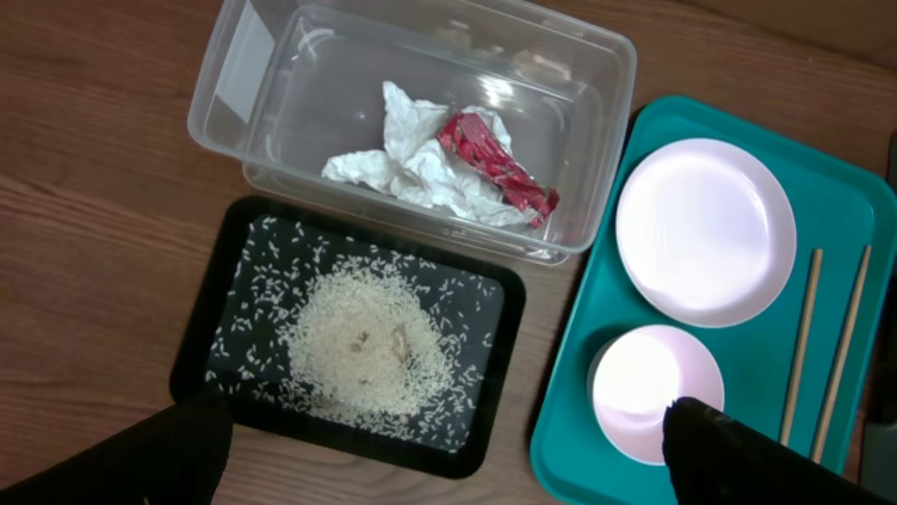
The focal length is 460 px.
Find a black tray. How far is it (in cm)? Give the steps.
Pixel: (496, 314)
Edges: (199, 295), (501, 383)
Apparent span = √((501 − 199)² + (383 − 295)²) = 315 px
True span ≈ 28.7 cm
Depth = focal length × true span ÷ apparent span = 460 × 28.7 ÷ 315 = 41.9 cm
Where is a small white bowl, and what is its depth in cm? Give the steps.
Pixel: (655, 366)
Edges: (604, 431), (701, 344)
Apparent span = √((701 − 604)² + (431 − 344)²) = 130 px
True span ≈ 12.7 cm
Depth = focal length × true span ÷ apparent span = 460 × 12.7 ÷ 130 = 44.9 cm
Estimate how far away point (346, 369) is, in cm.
41.8
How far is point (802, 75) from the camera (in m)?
0.50
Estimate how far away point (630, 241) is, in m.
0.45
